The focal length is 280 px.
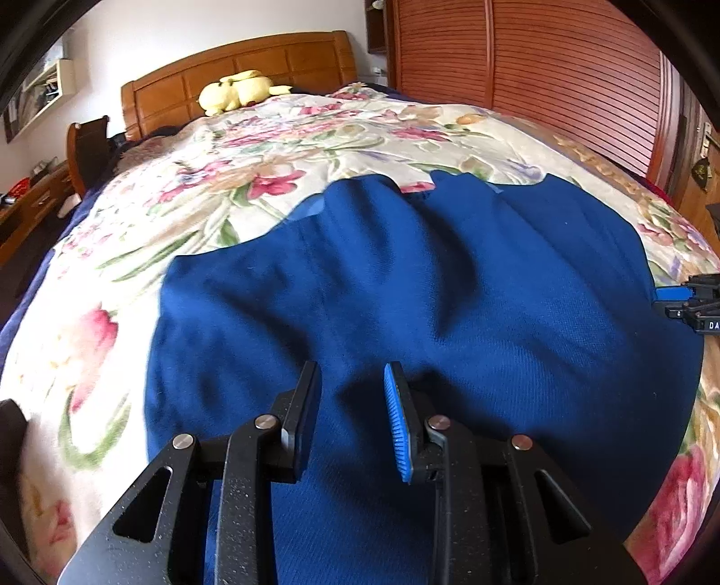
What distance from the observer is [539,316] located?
0.136 m

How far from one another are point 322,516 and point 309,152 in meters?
0.536

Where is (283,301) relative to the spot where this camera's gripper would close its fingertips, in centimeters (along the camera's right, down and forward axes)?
(-4.5, -3.6, 4.6)

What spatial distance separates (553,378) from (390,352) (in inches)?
3.40

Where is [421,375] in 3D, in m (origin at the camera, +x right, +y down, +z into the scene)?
(0.033, 0.036, 0.129)

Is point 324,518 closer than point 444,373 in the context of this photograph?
Yes

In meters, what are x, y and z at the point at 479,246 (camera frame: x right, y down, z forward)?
(0.095, -0.042, 0.190)

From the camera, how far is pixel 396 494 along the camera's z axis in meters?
0.091

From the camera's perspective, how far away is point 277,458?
0.066 meters

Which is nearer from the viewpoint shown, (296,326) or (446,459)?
(446,459)

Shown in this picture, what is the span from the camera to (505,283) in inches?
6.28

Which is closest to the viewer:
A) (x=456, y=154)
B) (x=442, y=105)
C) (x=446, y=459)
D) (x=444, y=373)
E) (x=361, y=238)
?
(x=446, y=459)

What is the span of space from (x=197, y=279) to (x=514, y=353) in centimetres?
21.7

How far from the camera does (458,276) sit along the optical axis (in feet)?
0.550

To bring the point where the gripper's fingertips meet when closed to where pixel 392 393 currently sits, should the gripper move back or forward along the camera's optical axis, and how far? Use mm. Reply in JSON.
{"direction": "back", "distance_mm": 34}

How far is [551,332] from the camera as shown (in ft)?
0.420

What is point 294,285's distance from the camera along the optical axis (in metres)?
0.186

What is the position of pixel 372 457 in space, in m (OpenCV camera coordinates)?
(0.008, 0.065, 0.103)

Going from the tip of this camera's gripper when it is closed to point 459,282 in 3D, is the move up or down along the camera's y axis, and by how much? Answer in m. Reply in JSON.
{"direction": "up", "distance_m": 0.047}

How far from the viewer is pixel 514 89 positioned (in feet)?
2.051

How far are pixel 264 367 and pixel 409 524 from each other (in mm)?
103

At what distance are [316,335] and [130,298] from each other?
213 millimetres

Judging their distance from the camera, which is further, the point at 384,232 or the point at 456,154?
the point at 456,154

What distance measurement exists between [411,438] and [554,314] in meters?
0.124

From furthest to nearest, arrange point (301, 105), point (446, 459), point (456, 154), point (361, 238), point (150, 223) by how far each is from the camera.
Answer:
point (301, 105) → point (456, 154) → point (150, 223) → point (361, 238) → point (446, 459)

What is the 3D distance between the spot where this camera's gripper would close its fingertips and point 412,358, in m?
0.031

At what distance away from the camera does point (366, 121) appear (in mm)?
626
